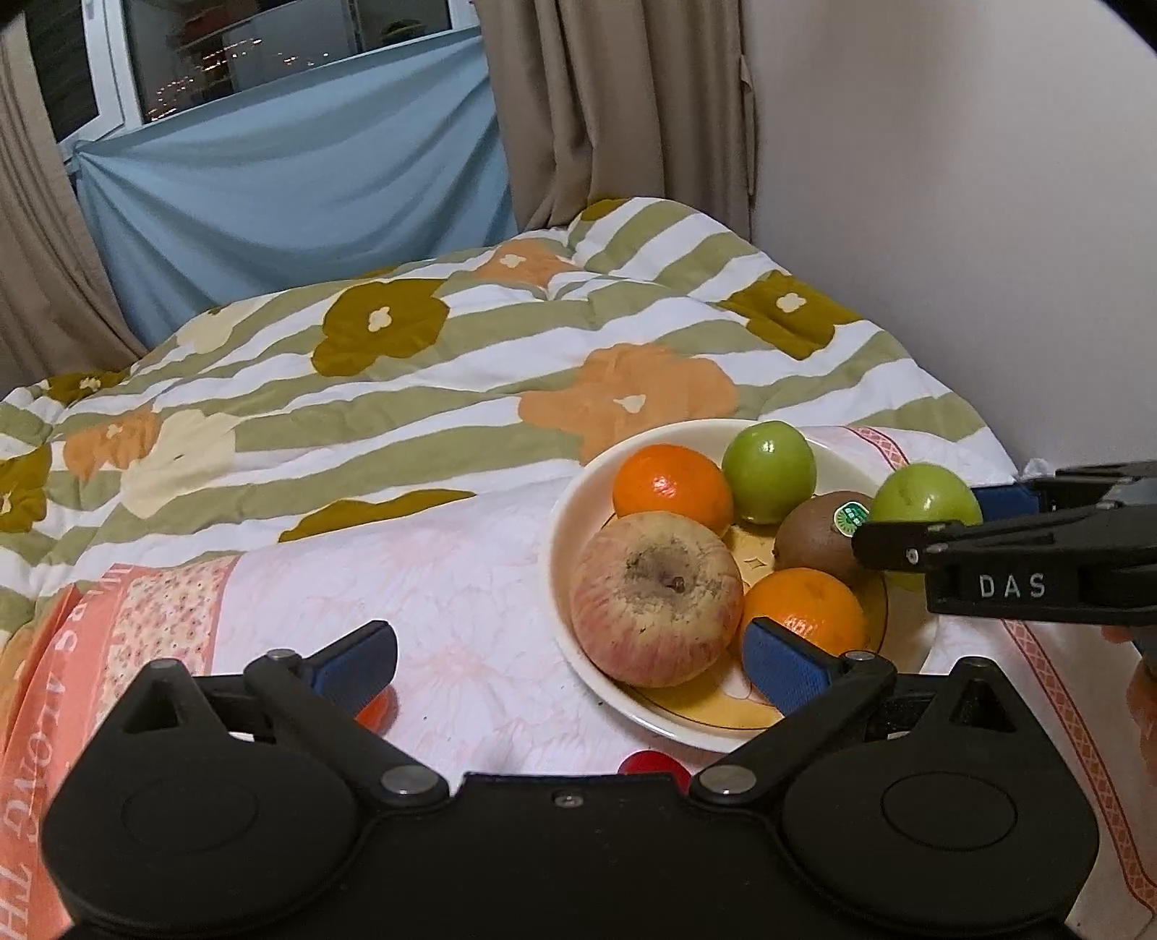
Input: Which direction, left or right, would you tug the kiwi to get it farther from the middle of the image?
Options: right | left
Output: right
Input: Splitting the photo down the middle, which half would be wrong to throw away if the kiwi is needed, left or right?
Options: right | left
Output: right
